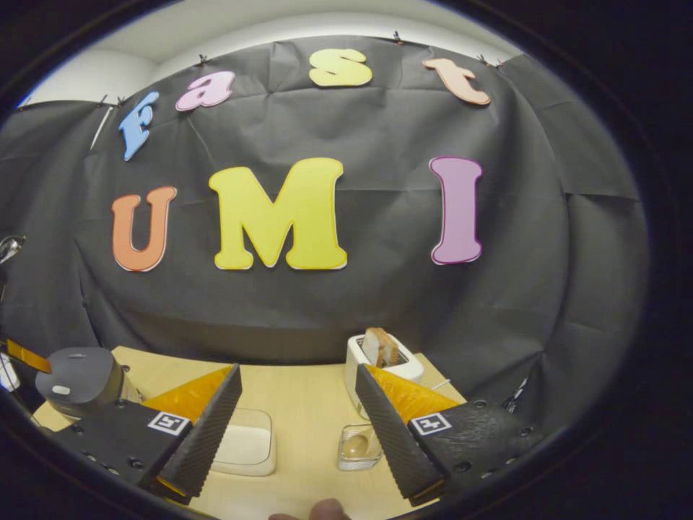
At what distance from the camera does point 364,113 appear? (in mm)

548 mm

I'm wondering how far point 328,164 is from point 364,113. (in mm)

223 mm

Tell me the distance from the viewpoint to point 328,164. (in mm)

544 mm

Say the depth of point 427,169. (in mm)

540 mm

